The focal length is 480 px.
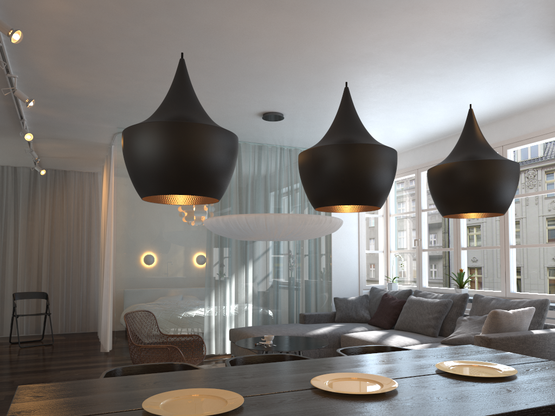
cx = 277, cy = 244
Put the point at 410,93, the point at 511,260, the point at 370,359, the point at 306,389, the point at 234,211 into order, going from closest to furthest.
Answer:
the point at 306,389 → the point at 370,359 → the point at 410,93 → the point at 234,211 → the point at 511,260

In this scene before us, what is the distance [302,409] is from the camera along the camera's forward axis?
5.45 ft

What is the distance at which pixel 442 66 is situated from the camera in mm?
3889

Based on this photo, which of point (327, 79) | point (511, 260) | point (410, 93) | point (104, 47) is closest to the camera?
point (104, 47)

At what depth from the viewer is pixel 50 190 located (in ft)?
26.1

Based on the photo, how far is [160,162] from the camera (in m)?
1.54

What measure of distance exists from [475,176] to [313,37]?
6.05 feet

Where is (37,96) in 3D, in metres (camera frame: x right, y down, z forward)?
(-2.28, -1.41, 4.56)

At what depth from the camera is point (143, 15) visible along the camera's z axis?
3.09 metres

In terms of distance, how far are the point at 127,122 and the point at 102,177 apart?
2.53 m

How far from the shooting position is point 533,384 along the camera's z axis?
6.57 ft

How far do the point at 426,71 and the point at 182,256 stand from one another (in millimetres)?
3427

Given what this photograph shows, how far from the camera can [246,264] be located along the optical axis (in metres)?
6.18

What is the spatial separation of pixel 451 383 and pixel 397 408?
476mm

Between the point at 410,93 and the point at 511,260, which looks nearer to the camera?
the point at 410,93

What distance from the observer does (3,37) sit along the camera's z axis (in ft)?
11.1

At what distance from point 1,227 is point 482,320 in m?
7.14

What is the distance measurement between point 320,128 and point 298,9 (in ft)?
8.76

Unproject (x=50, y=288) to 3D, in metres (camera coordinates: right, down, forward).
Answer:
(-3.75, 0.74, 7.90)

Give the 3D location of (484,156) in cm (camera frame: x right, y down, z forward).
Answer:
(92, -39, 213)

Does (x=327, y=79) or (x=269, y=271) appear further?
(x=269, y=271)

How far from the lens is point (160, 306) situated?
5.72 m

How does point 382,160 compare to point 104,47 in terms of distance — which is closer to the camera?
point 382,160
